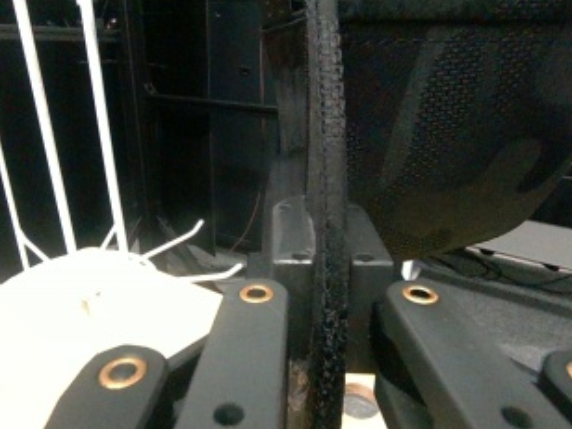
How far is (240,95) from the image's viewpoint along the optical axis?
5.540ft

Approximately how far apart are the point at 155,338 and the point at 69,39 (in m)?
1.165

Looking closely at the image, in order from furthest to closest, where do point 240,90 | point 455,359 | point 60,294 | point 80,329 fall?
point 240,90 → point 60,294 → point 80,329 → point 455,359

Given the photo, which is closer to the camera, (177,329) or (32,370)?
(32,370)

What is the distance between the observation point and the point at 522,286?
1.811m

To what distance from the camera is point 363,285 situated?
8.0 cm

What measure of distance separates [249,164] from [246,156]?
0.118 ft

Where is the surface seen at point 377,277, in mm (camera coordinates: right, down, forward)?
(18, 12, 80)

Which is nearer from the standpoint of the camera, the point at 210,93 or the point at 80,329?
the point at 80,329

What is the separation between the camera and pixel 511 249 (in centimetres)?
165.3

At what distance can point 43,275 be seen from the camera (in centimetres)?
64.8

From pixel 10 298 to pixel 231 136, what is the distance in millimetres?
1258

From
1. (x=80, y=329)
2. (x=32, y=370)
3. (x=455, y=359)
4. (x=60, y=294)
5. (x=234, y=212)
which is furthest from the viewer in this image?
(x=234, y=212)

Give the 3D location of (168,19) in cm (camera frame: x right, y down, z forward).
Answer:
(-47.3, -78.1, 159.3)

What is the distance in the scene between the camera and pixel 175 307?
23.15 inches

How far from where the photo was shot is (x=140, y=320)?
555 millimetres

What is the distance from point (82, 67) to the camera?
132.3cm

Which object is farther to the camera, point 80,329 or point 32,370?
point 80,329

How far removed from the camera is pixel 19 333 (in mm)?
520

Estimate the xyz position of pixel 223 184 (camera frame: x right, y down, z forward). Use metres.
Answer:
(-0.286, -0.136, 1.844)

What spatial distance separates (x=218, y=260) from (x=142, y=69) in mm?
878

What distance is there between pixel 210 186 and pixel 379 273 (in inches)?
70.96
